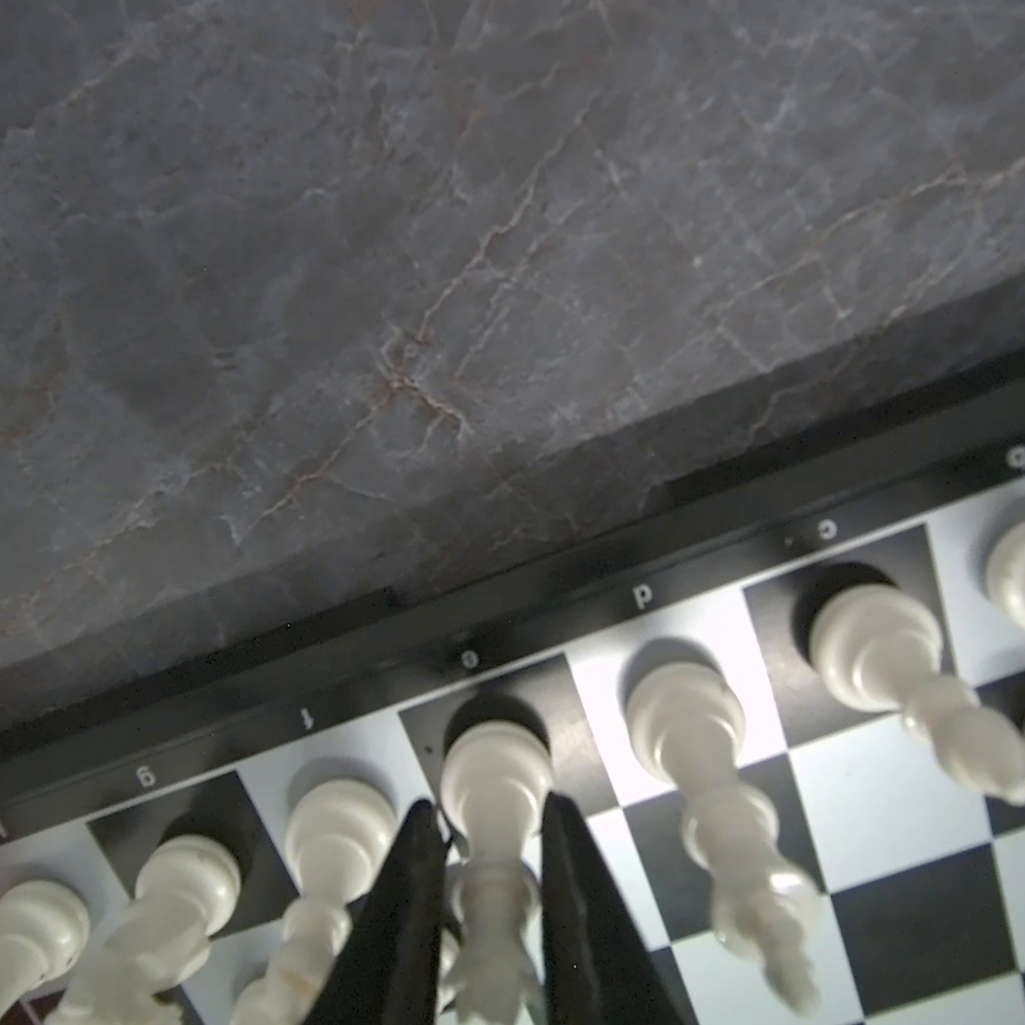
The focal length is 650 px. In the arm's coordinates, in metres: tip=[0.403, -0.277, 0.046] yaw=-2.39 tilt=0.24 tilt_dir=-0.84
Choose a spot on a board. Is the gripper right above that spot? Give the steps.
Board: at (992, 912)
Spot straight below the gripper: (491, 833)
Offset right in the picture ≈ 0.097 m
Offset up in the picture ≈ -0.037 m
Picture right, in the arm's axes = (cos(yaw), sin(yaw)) = (cos(-2.39), sin(-2.39)) = (-0.731, -0.683)
Picture up, in the arm's axes = (-sin(yaw), cos(yaw)) = (0.683, -0.731)
Move = offset right × picture right + offset up × picture up = 0.097 × (-0.731, -0.683) + (-0.037) × (0.683, -0.731) = (-0.096, -0.039) m
Target = tip + move = (0.403, -0.277) + (-0.096, -0.039) = (0.307, -0.316) m
Distance to move = √((-0.096)² + (-0.039)²) = 0.104 m
Lined up (within 0.02 m)? 0.104 ≥ 0.02, so no
